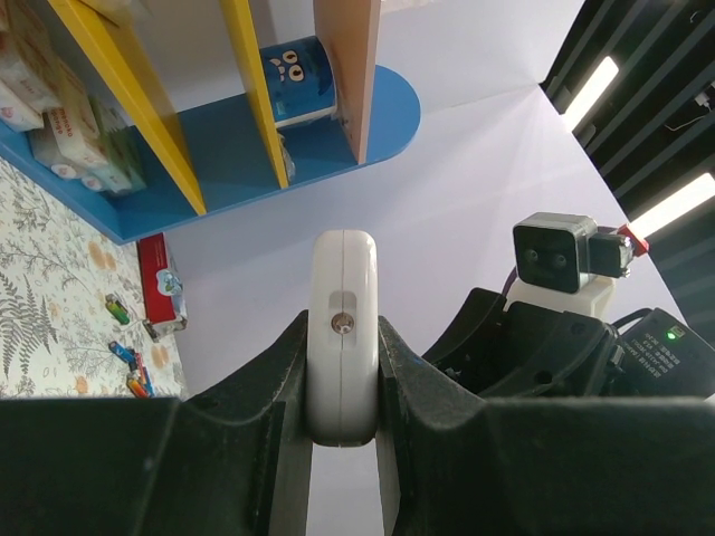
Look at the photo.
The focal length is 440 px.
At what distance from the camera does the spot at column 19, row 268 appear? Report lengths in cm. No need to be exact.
Maybe 40 centimetres.
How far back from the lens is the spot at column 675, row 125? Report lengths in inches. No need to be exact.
The spot at column 675, row 125 sits about 81 inches away.
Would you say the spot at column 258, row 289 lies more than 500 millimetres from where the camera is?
yes
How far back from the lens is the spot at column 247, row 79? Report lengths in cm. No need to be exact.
53 centimetres, roughly.
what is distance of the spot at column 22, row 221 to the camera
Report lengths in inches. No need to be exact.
It's about 17 inches away.
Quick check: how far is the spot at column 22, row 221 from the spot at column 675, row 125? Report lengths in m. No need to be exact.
Somewhere around 2.56 metres.
